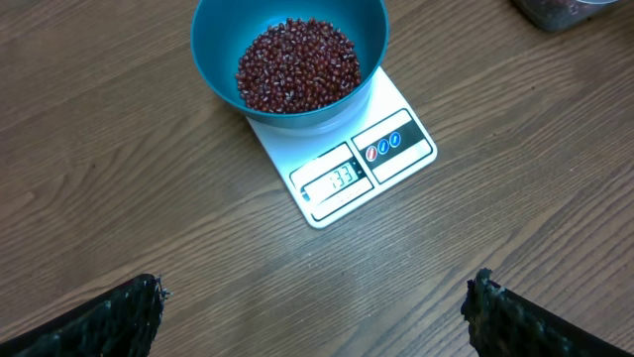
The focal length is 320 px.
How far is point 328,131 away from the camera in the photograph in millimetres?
329

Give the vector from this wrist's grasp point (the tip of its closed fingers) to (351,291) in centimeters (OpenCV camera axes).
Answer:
(3.3, 7.4, 21.5)

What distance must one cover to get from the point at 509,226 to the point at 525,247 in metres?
0.024

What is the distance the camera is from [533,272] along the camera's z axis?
1.017 ft

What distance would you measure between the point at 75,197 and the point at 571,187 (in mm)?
524

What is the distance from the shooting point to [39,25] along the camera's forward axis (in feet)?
1.335

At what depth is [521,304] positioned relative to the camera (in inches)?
2.94

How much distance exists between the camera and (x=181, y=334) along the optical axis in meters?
0.304

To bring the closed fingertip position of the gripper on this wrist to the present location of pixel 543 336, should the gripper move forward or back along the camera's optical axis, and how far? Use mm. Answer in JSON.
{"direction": "back", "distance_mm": 29}

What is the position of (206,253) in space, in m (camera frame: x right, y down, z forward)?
(-0.113, 0.074, 0.324)

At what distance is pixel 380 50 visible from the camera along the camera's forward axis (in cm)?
27.6

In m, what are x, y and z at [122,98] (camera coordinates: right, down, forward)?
(-0.230, -0.095, 0.375)

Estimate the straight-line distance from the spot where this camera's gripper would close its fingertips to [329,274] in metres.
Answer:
0.228

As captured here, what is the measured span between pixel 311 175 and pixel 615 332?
318mm

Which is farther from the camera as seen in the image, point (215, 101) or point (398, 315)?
point (215, 101)

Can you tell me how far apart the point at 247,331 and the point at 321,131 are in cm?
20.6

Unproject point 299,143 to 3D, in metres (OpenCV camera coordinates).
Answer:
(-0.019, -0.037, 0.328)

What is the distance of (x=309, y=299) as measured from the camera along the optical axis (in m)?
0.309

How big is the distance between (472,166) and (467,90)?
90 millimetres

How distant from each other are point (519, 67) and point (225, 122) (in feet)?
1.129

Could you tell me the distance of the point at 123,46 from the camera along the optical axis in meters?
0.394

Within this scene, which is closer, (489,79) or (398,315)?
(398,315)

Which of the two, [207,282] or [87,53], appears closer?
[207,282]

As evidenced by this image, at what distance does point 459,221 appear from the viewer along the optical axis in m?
0.325

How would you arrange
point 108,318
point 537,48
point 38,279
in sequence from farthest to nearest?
point 537,48
point 38,279
point 108,318

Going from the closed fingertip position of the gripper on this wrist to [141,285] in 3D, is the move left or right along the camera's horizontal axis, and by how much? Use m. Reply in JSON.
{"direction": "left", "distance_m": 0.047}

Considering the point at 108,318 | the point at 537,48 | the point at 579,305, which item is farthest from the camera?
the point at 537,48
